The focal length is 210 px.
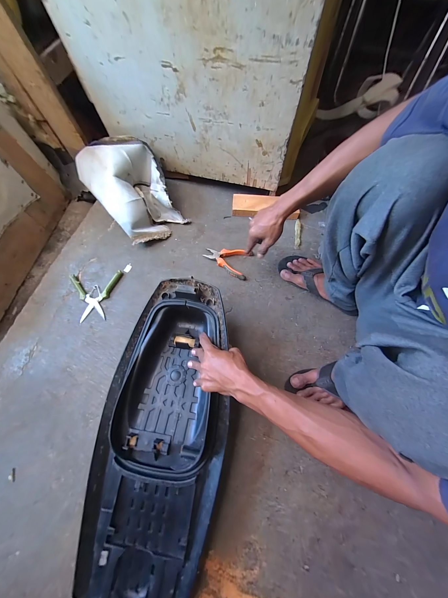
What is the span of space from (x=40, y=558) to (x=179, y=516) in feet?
0.98

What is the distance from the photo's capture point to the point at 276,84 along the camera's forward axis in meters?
0.47

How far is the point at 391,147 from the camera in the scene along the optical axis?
23.7cm

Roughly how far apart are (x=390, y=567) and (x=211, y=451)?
428 millimetres

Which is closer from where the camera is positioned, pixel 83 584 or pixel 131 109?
pixel 83 584

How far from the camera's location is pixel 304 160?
3.216 ft

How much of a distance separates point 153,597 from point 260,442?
1.026 ft

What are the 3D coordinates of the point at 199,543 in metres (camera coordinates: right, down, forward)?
(-0.046, 0.452, 0.387)

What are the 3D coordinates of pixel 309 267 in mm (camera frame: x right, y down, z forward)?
(267, -101, 641)

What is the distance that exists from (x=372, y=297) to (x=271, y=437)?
0.39 metres

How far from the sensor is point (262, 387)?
0.35 metres

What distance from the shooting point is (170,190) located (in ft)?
2.51

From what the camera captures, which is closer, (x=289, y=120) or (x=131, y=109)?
(x=289, y=120)

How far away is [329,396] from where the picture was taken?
0.51m

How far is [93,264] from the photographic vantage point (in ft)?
2.19

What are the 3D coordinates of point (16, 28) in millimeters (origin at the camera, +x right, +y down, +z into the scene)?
(-506, -659, 496)

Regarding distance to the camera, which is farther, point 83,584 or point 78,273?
point 78,273

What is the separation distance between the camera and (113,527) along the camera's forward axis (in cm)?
40.9

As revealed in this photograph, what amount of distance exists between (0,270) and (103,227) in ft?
1.22

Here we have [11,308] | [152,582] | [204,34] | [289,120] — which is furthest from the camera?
[11,308]

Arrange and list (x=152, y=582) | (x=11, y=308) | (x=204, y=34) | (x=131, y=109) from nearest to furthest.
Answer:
(x=152, y=582) < (x=204, y=34) < (x=131, y=109) < (x=11, y=308)

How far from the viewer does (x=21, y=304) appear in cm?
77.1

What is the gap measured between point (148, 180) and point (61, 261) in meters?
0.39
